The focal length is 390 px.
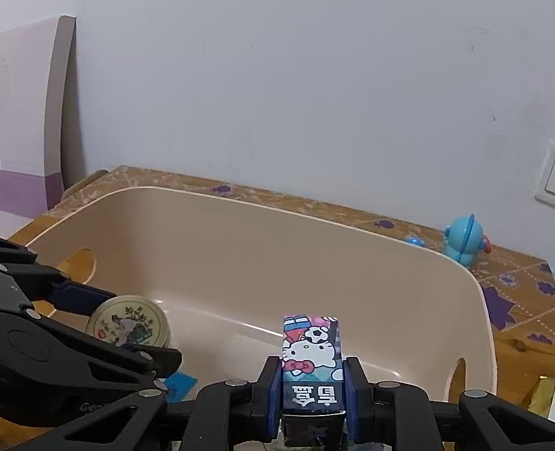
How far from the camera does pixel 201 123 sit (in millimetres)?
604

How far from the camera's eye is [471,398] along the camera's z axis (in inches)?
3.13

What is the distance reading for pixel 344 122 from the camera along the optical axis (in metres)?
0.527

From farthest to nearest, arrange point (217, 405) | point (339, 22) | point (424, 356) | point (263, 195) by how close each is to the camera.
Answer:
1. point (263, 195)
2. point (339, 22)
3. point (424, 356)
4. point (217, 405)

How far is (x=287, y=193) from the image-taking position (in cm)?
60.6

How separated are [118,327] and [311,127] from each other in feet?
1.344

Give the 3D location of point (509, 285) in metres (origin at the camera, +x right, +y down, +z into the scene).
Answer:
(0.291, 0.069, 0.430)

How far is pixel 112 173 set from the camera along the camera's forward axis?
65.9 centimetres

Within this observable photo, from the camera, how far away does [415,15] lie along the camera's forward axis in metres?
0.427

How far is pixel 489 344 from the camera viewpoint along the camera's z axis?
181 mm

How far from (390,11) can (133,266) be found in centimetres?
42.3

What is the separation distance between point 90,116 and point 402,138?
55.6 centimetres

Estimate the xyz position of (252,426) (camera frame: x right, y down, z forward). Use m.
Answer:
(-0.007, 0.049, 0.088)

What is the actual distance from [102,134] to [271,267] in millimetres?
534

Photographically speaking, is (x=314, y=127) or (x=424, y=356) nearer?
(x=424, y=356)

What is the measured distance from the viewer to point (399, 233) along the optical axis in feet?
1.712

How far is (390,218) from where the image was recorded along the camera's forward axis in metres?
0.559

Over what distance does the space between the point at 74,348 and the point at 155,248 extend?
8.22 inches

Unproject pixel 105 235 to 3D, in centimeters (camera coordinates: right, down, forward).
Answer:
(-14.8, 0.5, 31.6)

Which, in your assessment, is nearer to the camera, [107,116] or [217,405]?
[217,405]

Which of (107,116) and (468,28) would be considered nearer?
(468,28)

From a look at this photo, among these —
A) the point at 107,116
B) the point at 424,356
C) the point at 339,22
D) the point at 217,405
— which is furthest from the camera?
the point at 107,116

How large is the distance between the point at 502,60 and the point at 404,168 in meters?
0.207
